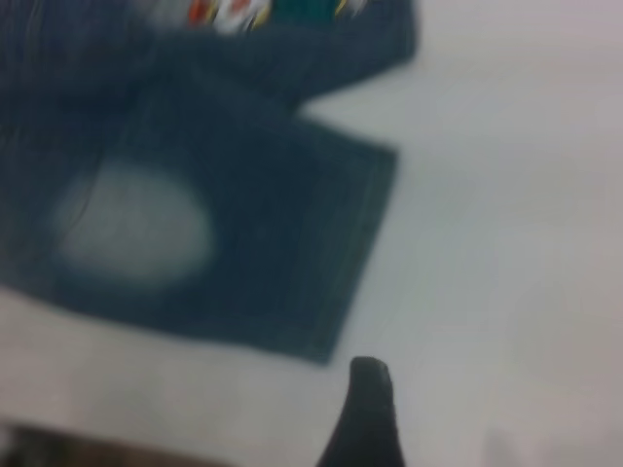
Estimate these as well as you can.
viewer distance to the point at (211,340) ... 46.8 centimeters
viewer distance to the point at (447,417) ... 42.2 centimeters
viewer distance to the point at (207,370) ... 45.7 centimeters
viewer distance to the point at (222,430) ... 43.2 centimeters
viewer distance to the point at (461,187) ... 47.6 centimeters
